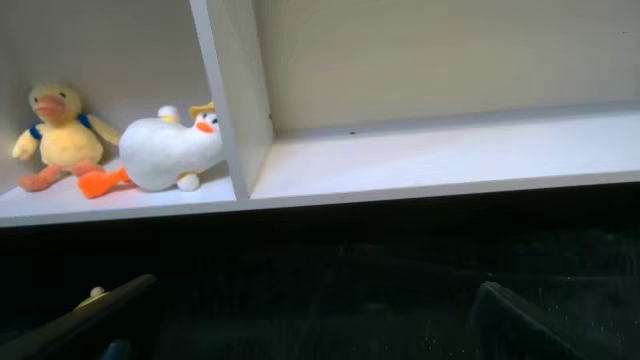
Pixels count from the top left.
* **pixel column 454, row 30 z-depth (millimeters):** 424
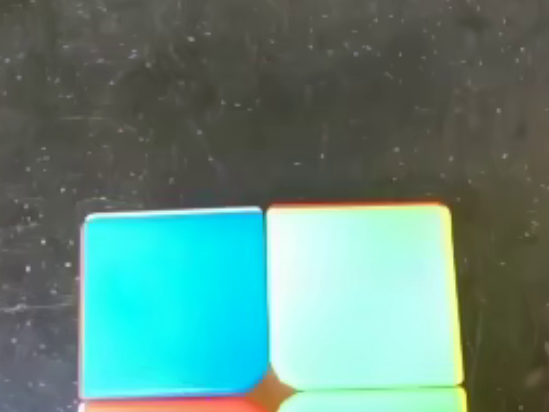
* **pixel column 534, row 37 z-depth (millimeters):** 154
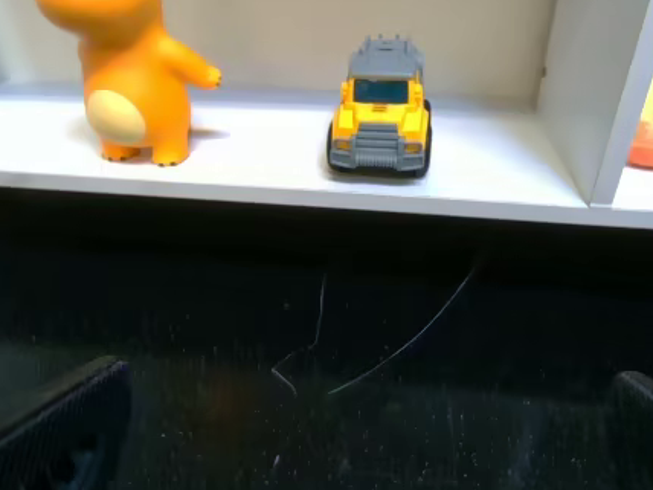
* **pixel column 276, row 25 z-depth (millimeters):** 439
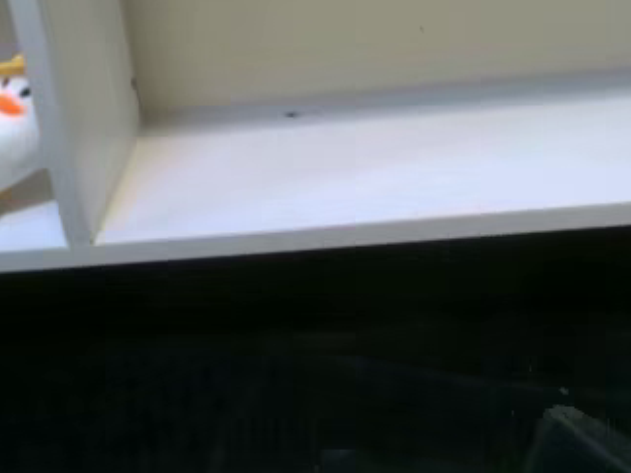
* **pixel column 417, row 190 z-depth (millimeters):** 343
